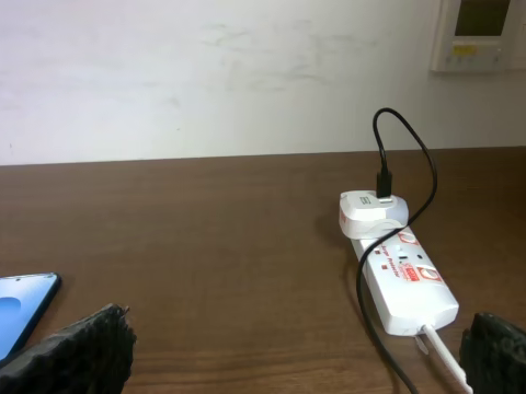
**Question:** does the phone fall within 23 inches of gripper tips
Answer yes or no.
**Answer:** Yes

